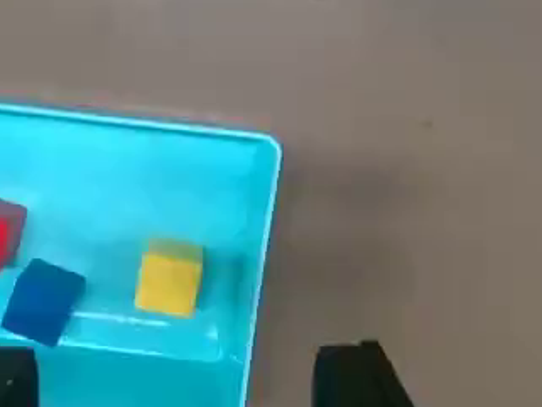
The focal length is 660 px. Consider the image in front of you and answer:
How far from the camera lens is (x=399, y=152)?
0.580 metres

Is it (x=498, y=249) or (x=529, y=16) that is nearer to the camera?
(x=529, y=16)

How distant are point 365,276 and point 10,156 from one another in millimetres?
332

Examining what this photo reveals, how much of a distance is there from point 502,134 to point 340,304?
209 mm

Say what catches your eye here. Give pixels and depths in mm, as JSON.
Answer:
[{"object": "table", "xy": [385, 195], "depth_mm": 588}]

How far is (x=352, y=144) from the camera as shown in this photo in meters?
0.574

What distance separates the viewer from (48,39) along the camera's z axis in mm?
528

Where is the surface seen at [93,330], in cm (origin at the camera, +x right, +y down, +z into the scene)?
(-16.3, 11.5, 59.8)

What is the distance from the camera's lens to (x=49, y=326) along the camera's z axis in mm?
538

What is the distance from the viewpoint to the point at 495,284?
61.9 cm

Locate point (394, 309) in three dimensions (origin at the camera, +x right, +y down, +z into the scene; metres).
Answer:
(0.111, 0.096, 0.617)

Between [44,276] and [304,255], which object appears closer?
[44,276]

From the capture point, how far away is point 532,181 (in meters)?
0.597

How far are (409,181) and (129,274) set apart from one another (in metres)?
0.262

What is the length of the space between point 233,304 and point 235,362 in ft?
0.178

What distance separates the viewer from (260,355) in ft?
2.030

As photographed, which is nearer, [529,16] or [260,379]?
[529,16]

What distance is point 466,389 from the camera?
0.645 metres
